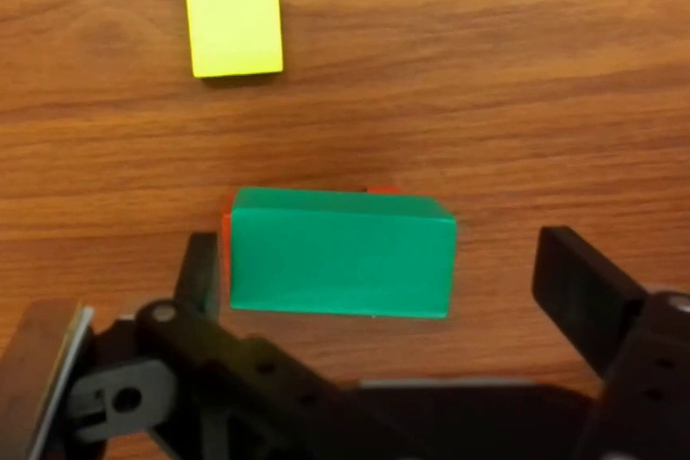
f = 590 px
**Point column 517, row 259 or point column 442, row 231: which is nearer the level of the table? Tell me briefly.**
Point column 517, row 259 is lower.

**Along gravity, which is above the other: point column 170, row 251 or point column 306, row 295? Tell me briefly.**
Point column 306, row 295 is higher.

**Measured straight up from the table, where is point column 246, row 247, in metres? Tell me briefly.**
It's 0.060 m up.

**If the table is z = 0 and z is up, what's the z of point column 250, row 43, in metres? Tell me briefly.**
Its height is 0.019 m.

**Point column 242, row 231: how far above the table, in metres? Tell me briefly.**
It's 0.060 m up.

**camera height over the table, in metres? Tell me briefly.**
The camera is at 0.211 m.

